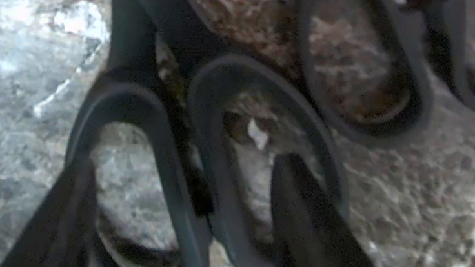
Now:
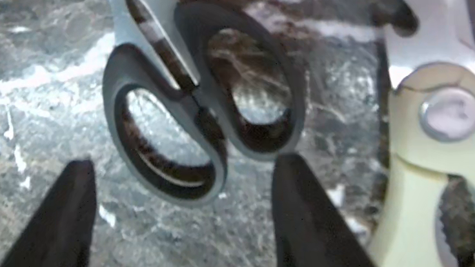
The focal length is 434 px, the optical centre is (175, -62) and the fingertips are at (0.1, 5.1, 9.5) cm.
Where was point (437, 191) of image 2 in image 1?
out of view
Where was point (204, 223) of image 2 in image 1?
[380, 161]
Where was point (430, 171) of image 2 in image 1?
out of view
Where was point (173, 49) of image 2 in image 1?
out of view
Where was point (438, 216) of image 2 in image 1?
out of view
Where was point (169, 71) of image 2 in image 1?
out of view
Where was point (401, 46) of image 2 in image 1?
out of view
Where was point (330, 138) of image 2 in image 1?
out of view
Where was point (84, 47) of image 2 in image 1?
out of view
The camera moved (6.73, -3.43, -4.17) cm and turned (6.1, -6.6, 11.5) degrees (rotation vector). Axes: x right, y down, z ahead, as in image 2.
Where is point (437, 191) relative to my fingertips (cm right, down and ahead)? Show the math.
Same point in image 1: out of view, so can't triangulate
Depth ≈ 11.9 cm
Right of the camera ≈ 7.2 cm
Down from the camera ≈ 6.5 cm
Offset = (right, down, depth) - fingertips = (7.2, 6.5, 11.9) - (0.1, 5.1, 9.5) = (7.1, 1.4, 2.4) cm
Between the fingers? no
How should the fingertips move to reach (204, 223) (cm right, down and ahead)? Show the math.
Same point in image 1: (380, 161)
Lens distortion: small
With the camera's turn undone = (380, 161) rotated by (-6.1, 6.6, -11.5) degrees = (512, 184)
Disparity in x = 512 - 204 = 308 px
Pixels from centre = 512 - 175 = 337 px
Depth = (focal length * move right - pixels from centre * move ahead) / disparity = (434 * 6.73 - 337 * (-4.17)) / 308 = (2920.82 - (-1405.29)) / 308 = 4326.11 / 308 = 14.0 cm
Right of the camera ≈ 1.0 cm
Down from the camera ≈ 8.5 cm
Offset = (right, down, depth) - fingertips = (1.0, 8.5, 14.0) - (0.1, 5.1, 9.5) = (0.9, 3.4, 4.5) cm
Between the fingers? no
